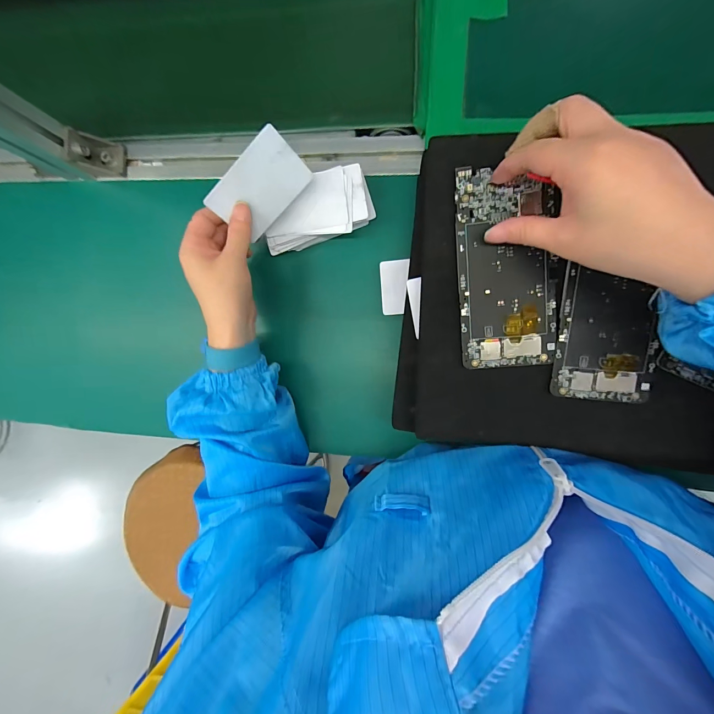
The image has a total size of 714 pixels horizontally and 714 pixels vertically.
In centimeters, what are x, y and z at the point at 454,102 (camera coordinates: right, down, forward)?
(9.4, -24.7, 32.5)

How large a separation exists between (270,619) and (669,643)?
205mm

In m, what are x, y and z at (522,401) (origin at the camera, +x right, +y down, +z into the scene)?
(0.137, 0.037, 0.279)

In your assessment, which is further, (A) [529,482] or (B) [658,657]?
(A) [529,482]

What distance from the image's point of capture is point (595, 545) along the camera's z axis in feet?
0.644

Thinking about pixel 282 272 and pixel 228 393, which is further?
pixel 282 272

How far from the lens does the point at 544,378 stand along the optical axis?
275 mm

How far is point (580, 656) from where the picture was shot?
156 millimetres

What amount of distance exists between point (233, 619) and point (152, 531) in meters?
0.626

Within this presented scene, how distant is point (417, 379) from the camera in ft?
0.981

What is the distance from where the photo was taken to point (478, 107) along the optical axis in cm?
32.0

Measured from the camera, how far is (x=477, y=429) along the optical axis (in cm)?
29.3

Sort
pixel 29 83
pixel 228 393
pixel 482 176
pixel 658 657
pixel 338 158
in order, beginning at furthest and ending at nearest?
1. pixel 29 83
2. pixel 338 158
3. pixel 228 393
4. pixel 482 176
5. pixel 658 657

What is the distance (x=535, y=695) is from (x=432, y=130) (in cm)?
41.3

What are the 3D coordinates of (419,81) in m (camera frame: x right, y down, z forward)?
(0.063, -0.278, 0.338)

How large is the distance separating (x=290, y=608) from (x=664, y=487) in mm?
269

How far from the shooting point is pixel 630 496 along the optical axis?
0.226 meters

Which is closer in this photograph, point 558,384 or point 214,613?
point 214,613

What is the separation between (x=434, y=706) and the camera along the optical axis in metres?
0.135

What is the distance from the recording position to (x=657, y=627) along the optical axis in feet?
0.524

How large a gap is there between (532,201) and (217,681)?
370 millimetres

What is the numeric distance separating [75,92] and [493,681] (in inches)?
45.32

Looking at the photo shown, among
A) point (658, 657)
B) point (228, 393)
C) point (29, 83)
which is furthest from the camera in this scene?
point (29, 83)
